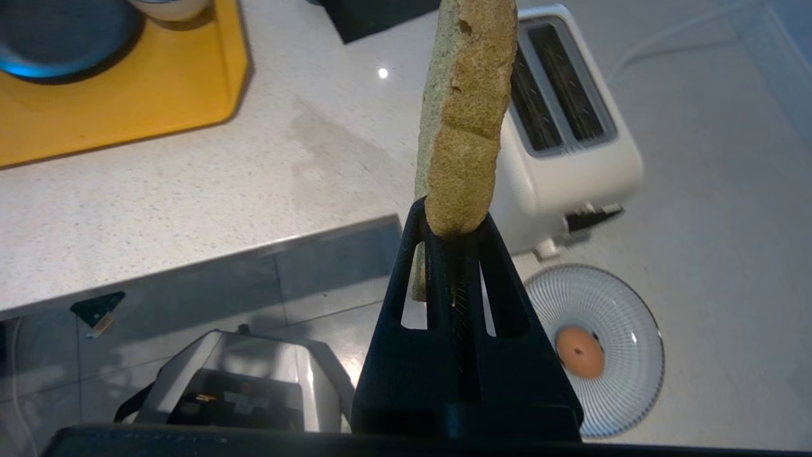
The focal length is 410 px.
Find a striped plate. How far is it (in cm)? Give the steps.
Position in the image: (628, 304)
Edges: (575, 263), (637, 424)
Apparent size = sqrt((637 - 575)**2 + (424 - 263)**2) = 173 px
Actual size ~ 18.0 cm
Depth = focal length * actual size / apparent size = 410 * 18.0 / 173 = 42.7 cm
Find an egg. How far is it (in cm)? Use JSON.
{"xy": [579, 352], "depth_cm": 42.7}
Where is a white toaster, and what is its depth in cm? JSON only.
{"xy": [565, 145], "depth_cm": 36.6}
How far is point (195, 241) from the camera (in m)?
0.48
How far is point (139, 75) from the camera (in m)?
0.54
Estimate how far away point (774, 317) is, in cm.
50.3
